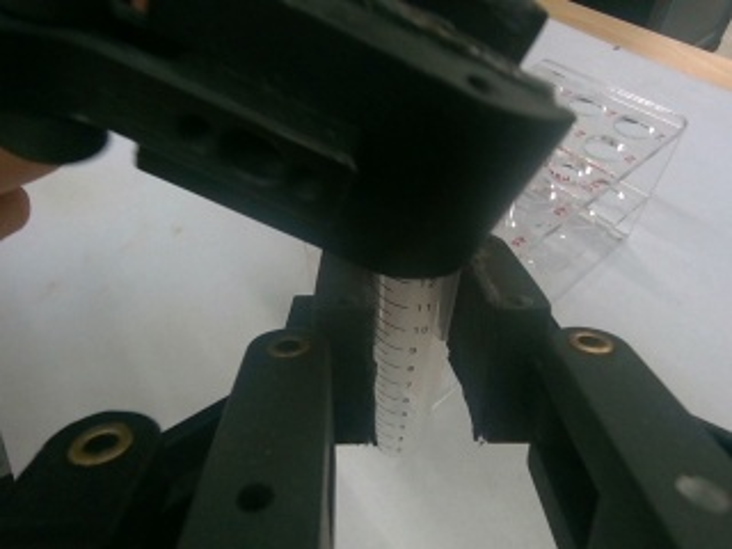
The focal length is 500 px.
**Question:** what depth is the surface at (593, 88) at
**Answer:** About 23.5 centimetres.

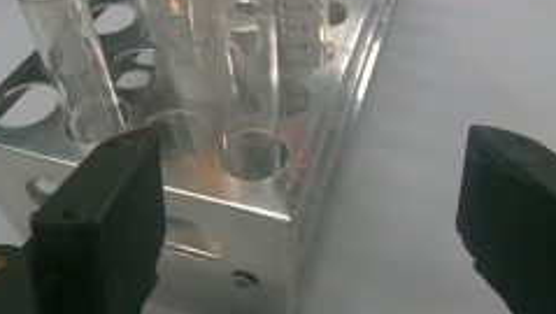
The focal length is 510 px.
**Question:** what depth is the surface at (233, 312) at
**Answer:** About 17.0 centimetres.

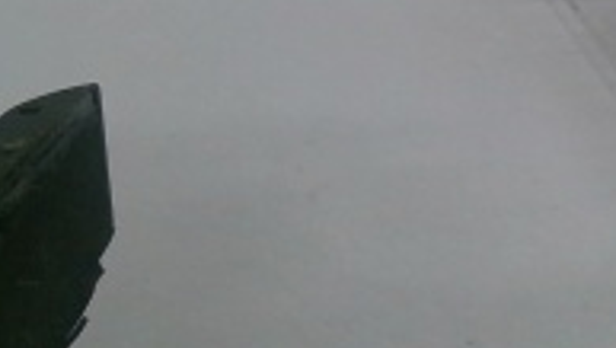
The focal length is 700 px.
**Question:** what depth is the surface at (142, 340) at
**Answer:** About 16.2 centimetres.

